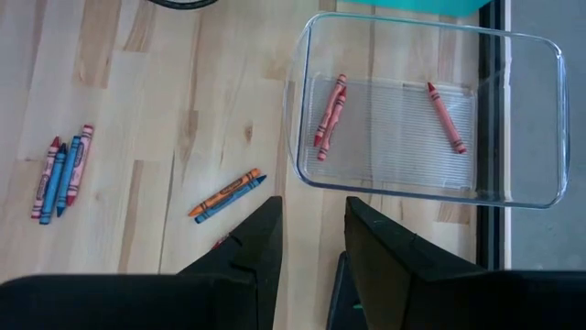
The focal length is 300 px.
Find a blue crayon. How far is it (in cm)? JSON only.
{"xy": [59, 159], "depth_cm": 32.8}
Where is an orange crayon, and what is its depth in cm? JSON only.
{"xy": [247, 178], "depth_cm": 33.6}
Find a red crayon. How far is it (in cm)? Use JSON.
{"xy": [456, 142], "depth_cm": 35.2}
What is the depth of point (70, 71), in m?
0.346
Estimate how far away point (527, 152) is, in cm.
34.4
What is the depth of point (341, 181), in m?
0.346
